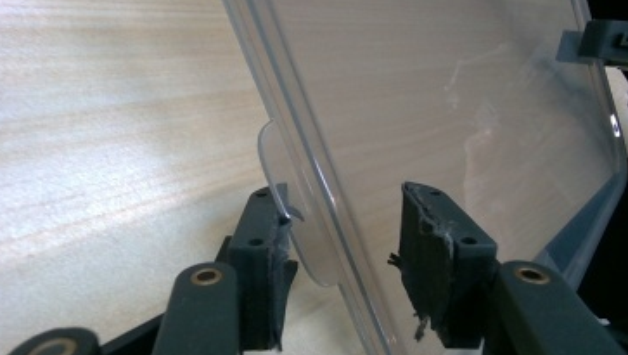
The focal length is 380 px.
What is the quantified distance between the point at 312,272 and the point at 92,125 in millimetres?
69

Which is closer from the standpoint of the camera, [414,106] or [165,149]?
[165,149]

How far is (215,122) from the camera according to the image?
0.119 meters

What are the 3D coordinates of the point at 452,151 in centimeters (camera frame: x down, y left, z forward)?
(-1.3, -7.0, 19.1)

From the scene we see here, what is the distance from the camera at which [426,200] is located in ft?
0.300

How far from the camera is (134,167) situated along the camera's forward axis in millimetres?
99

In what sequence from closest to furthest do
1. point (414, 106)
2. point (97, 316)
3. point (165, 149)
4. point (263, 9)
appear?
point (97, 316)
point (165, 149)
point (263, 9)
point (414, 106)

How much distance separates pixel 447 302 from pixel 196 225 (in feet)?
0.217

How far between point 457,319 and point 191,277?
0.052 meters

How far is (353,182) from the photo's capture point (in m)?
0.143

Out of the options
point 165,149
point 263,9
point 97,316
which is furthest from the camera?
point 263,9

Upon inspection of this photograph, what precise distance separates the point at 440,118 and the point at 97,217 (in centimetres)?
16.3

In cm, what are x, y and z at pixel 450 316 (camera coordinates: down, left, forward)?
(2.7, -2.7, 7.3)

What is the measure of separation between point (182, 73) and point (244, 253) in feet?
0.238

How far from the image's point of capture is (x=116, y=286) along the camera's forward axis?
8.6 cm

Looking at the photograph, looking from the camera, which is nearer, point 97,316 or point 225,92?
point 97,316

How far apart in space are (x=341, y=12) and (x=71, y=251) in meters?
0.151

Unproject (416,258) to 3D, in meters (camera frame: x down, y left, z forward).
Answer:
(0.019, -0.024, 0.088)

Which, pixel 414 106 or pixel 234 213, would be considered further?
pixel 414 106

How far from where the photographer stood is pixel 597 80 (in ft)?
1.088

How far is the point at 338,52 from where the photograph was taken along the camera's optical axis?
0.169 metres

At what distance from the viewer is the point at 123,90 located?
0.347ft

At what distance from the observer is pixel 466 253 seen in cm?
6.9
